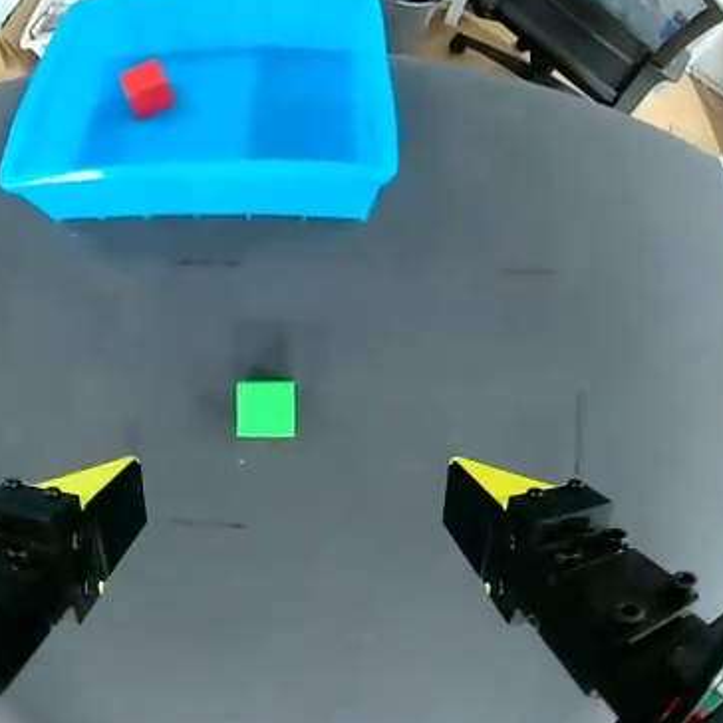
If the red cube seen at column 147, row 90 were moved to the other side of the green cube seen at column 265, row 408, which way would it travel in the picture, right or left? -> right
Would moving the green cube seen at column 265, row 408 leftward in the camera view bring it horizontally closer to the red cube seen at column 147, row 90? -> yes
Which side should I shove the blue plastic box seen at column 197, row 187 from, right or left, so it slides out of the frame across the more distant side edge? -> left
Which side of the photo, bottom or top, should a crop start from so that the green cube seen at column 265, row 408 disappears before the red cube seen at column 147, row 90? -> bottom
